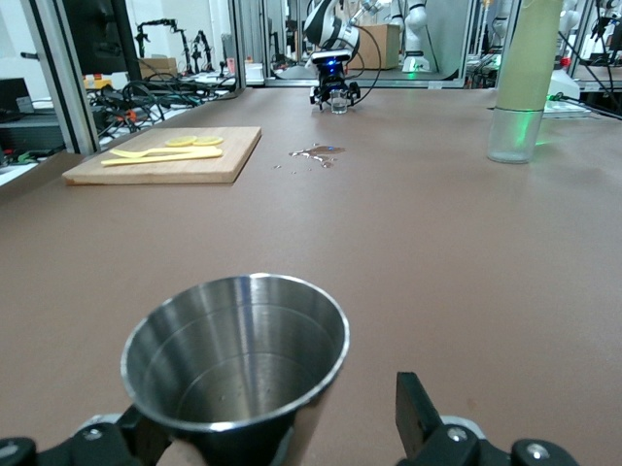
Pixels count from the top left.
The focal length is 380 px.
the surface at <471, 16> minus the surface at <149, 115> depth: 1149 mm.
spatial distance the metal cup at <235, 364> to the surface at <106, 299>: 211 mm.
the surface at <3, 365> → the surface at <149, 115> length: 925 mm.
the metal cup at <235, 364> distance from lens: 126 mm.
far object the surface at <3, 365> vs the surface at <179, 95>: The surface at <179, 95>.
camera-to-surface at <121, 255> distance: 349 mm.
